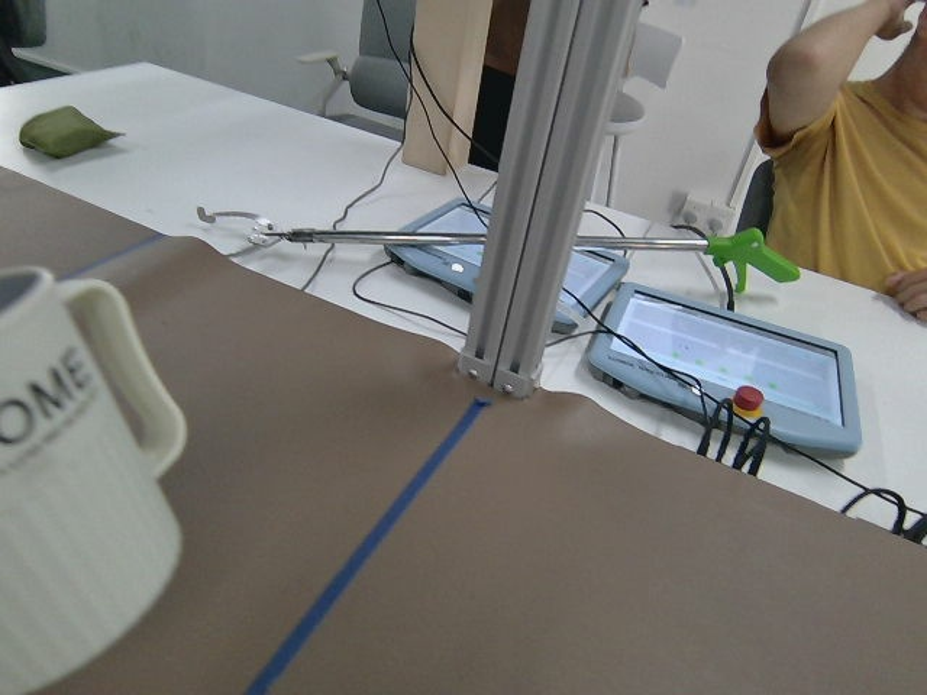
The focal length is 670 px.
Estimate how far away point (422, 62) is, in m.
1.139
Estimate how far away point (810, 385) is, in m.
0.776
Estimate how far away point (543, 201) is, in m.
0.469
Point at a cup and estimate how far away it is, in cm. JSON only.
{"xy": [89, 524], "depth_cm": 17.5}
